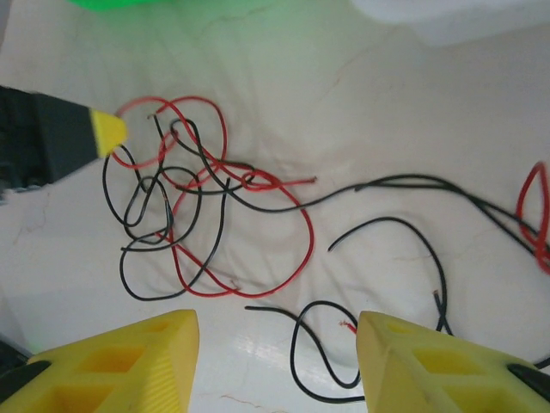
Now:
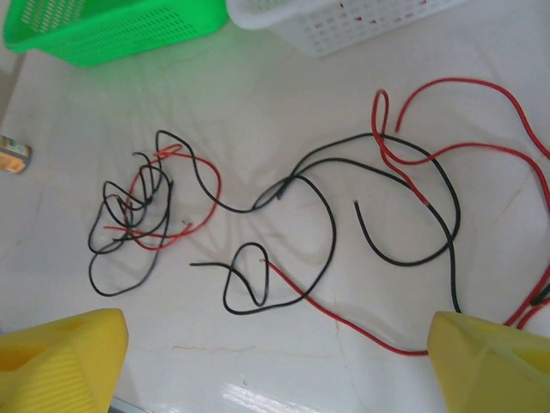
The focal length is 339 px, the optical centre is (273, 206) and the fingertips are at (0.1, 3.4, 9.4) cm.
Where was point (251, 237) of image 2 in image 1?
[326, 288]
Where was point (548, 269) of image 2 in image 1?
out of view
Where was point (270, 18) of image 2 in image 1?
[414, 13]
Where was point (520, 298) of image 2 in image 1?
out of view
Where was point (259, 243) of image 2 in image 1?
[339, 302]
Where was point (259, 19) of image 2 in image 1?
[398, 12]
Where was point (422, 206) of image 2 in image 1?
out of view
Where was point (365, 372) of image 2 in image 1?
out of view
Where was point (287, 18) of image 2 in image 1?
[438, 17]
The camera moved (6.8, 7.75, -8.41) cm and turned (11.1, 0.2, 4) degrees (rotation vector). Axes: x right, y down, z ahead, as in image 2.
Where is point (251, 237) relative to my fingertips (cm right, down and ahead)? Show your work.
In image 1: (326, 288)
Lens distortion: small
With the camera's turn undone = (326, 288) rotated by (-11.1, -0.2, -4) degrees = (337, 358)
Parallax in y = 358 - 237 = 121 px
Pixels from centre = 358 - 206 = 152 px
Depth = (focal length × move down - pixels from centre × move ahead) / parallax = (339 × 7.75 - 152 × (-8.41)) / 121 = (2627.25 - (-1278.32)) / 121 = 3905.57 / 121 = 32.3 cm
Right of the camera = (x - centre x) × depth / focal length = (251 - 273) × 32.3 / 339 = -2.1 cm
Down from the camera = (y - centre y) × depth / focal length = (237 - 206) × 32.3 / 339 = 3.0 cm
Offset = (right, down, depth) - fingertips = (-2.1, 3.0, 32.3) - (0.1, 3.4, 9.4) = (-2.2, -0.4, 22.9) cm
Would closing now pinch that exact spot? no
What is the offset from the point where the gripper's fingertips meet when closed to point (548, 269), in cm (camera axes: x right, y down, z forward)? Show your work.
In image 1: out of view, so can't triangulate
Depth ≈ 22.5 cm
Right of the camera ≈ 18.5 cm
Down from the camera ≈ 4.2 cm
Offset = (right, down, depth) - fingertips = (18.5, 4.2, 22.5) - (0.1, 3.4, 9.4) = (18.4, 0.8, 13.1) cm
Would closing now pinch that exact spot? no
